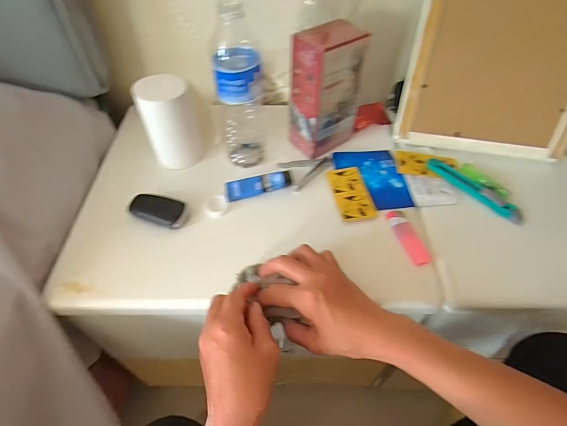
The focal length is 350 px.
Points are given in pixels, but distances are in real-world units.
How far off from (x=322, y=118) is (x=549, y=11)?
0.38m

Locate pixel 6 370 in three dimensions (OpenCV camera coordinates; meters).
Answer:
(-0.290, 0.165, 0.368)

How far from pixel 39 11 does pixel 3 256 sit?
0.33 m

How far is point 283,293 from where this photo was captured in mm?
350

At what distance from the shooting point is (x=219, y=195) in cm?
50.4

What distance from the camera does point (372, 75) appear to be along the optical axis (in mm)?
629

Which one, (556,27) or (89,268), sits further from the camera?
(556,27)

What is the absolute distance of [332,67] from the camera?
447 mm

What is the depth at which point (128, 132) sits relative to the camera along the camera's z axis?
0.60m

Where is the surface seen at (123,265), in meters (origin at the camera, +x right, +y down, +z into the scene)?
(-0.199, 0.065, 0.436)

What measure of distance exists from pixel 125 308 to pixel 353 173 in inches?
14.09

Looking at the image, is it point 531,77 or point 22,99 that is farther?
point 531,77

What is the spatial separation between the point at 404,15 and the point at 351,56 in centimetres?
19.2

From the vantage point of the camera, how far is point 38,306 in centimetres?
40.6

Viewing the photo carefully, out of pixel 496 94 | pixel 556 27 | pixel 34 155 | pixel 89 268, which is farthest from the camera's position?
pixel 496 94

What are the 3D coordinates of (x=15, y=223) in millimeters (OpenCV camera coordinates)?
(-323, 12, 423)

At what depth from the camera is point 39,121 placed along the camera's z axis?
50.1cm

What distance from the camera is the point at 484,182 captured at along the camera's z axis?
531 millimetres

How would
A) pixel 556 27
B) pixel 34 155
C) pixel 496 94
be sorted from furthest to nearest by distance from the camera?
pixel 496 94 > pixel 556 27 > pixel 34 155

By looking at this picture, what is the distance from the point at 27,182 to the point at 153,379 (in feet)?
1.48

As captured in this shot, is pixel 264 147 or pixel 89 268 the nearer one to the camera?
pixel 89 268

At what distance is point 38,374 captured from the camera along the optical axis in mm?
397

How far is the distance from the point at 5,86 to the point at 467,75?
77.4 centimetres
